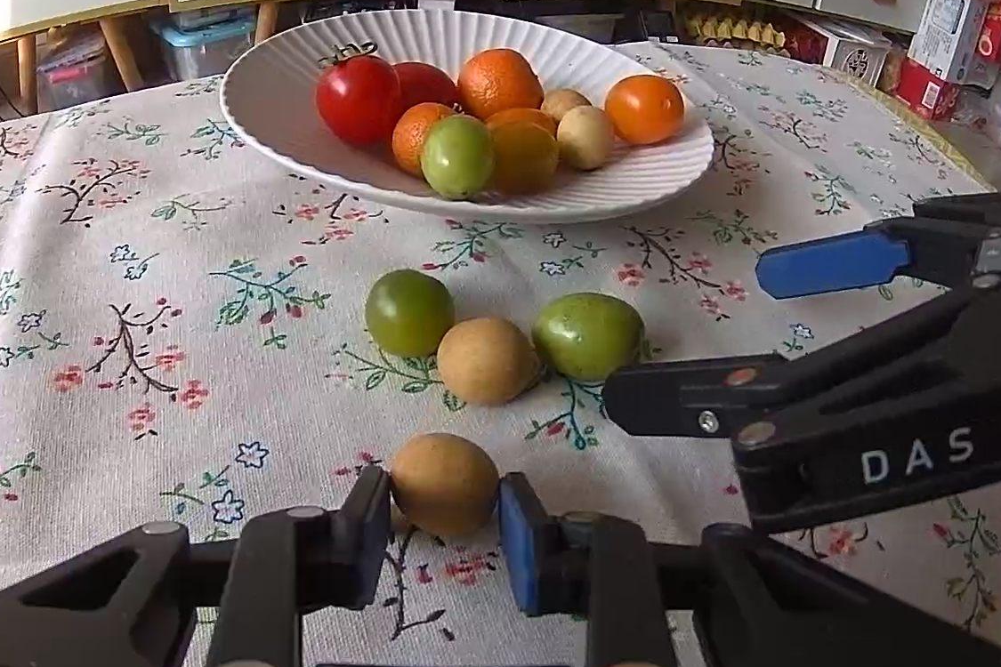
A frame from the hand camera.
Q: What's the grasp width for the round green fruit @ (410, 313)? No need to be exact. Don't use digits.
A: Twenty-seven millimetres.
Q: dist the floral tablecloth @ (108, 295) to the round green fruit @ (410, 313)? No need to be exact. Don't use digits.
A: One hundred fourteen millimetres.
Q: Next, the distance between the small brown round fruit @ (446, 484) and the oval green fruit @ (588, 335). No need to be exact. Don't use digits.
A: Sixty-nine millimetres.
